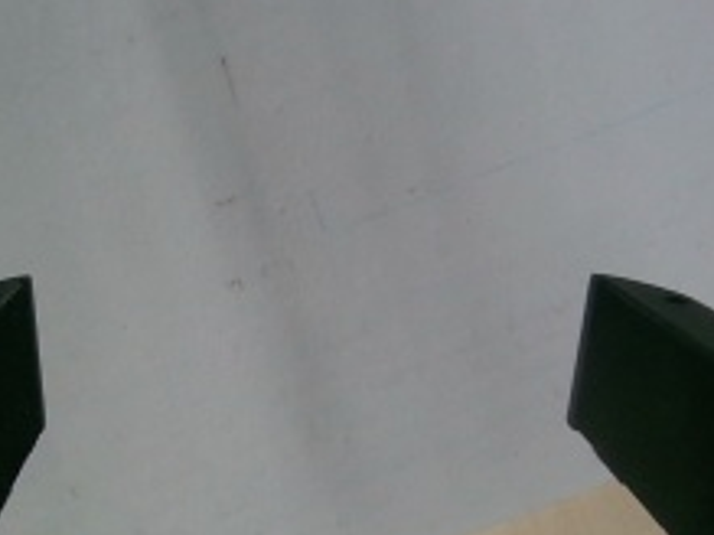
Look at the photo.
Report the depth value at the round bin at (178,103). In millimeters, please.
I'd need a view that shows the round bin, and this one doesn't.
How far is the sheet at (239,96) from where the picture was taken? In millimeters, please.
Its depth is about 223 millimetres.
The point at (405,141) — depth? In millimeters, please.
Estimated at 237 millimetres.
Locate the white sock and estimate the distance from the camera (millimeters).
I don't see the white sock anywhere in the frame.
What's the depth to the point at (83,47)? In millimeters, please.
Depth: 211 millimetres.
